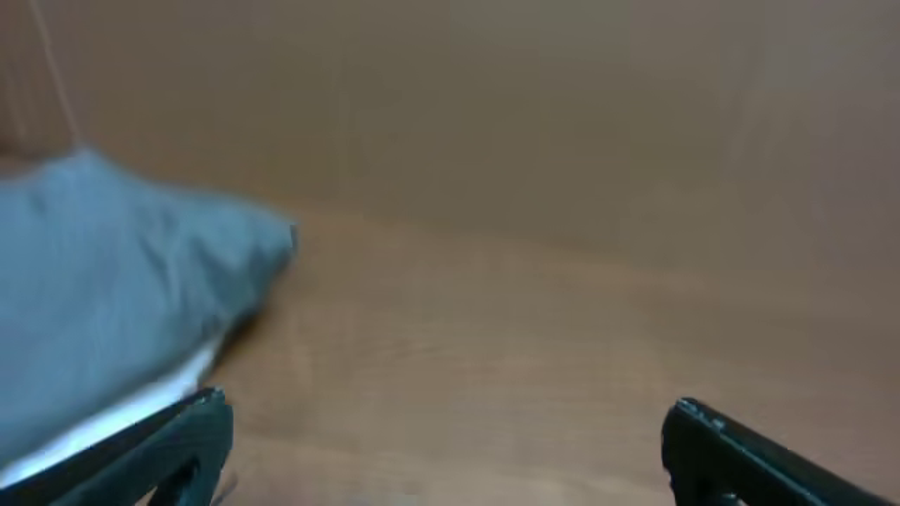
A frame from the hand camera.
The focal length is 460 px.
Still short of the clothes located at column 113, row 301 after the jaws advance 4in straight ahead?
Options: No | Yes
Yes
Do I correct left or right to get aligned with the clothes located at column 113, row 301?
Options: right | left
left
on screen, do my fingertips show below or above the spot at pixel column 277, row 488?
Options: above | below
above
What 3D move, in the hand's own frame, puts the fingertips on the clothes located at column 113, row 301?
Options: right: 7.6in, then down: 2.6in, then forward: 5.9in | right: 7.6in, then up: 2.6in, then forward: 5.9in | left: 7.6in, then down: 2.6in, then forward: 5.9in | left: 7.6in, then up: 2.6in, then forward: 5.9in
left: 7.6in, then down: 2.6in, then forward: 5.9in
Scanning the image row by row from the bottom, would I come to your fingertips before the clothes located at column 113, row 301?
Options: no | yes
yes
